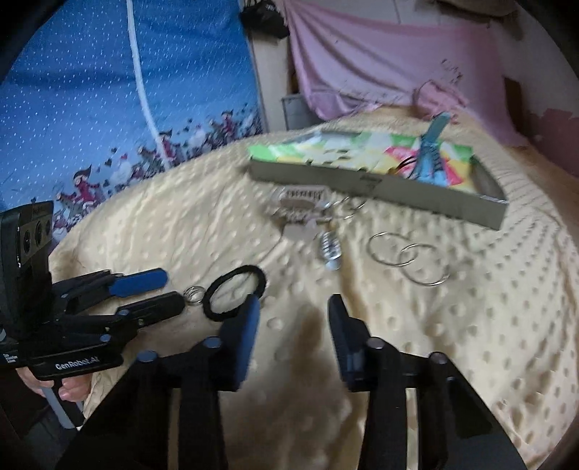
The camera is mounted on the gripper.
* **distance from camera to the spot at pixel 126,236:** 213 millimeters
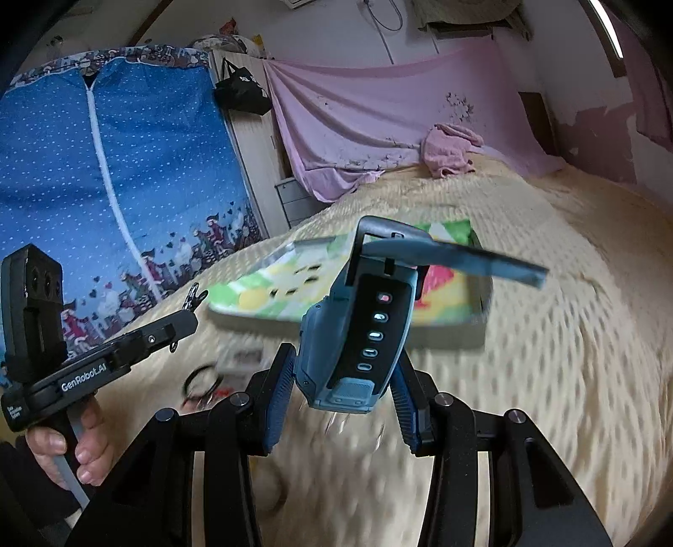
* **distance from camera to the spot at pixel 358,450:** 153 millimeters
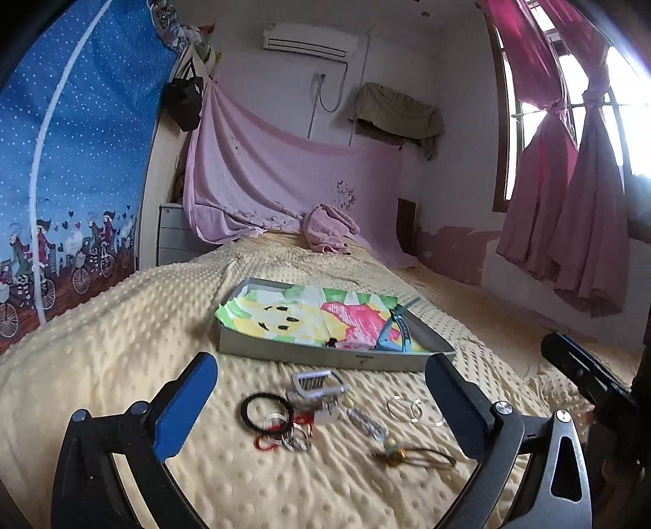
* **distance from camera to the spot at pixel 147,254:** 1228 millimeters
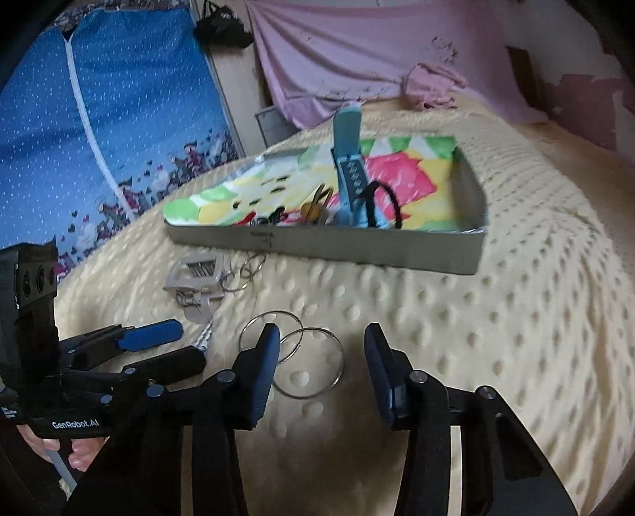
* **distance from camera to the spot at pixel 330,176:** 330 millimeters
